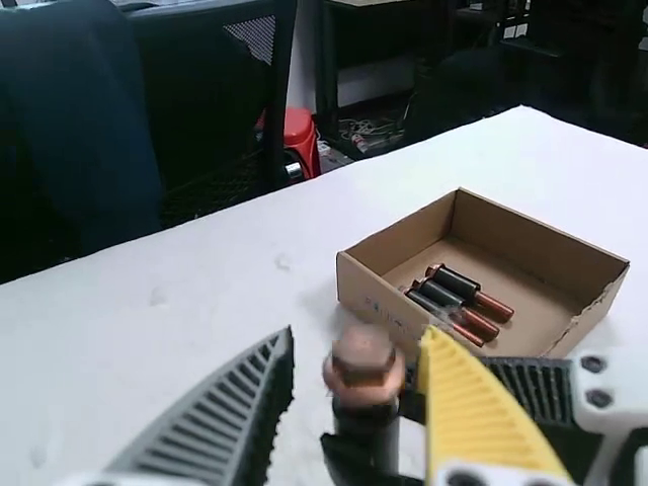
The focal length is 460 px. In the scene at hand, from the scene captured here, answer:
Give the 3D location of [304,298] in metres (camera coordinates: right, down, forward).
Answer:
(-0.021, 0.053, 0.458)

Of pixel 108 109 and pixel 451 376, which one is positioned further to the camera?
pixel 108 109

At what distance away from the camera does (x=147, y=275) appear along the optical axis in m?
0.503

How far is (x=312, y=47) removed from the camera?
7.925ft

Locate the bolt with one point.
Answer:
[359, 367]

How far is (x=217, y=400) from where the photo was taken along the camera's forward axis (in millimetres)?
91

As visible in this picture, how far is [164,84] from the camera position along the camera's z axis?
0.693m

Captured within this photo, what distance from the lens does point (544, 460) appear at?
3.09 inches

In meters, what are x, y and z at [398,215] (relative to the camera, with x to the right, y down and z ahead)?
(0.091, -0.038, 0.573)

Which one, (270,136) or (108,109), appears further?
(270,136)

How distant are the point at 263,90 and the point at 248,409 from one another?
79.5cm

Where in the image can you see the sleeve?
[367, 431]

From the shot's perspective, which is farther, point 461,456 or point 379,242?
point 379,242

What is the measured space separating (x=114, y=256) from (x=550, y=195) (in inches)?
21.78

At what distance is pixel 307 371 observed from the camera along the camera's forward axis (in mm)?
388

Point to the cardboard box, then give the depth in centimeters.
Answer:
(375,278), 38.9 centimeters

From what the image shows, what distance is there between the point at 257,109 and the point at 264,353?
783 mm

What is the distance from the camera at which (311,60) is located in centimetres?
245.0

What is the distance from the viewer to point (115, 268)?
0.518 m

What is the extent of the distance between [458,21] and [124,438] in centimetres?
241.4
